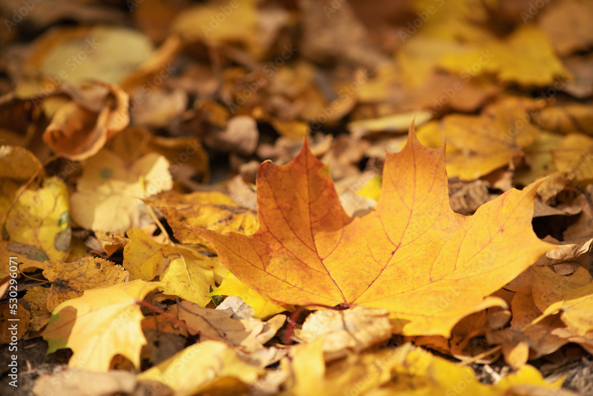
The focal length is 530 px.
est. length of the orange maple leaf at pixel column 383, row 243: 15 cm
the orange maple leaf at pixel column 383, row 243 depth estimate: 24 cm
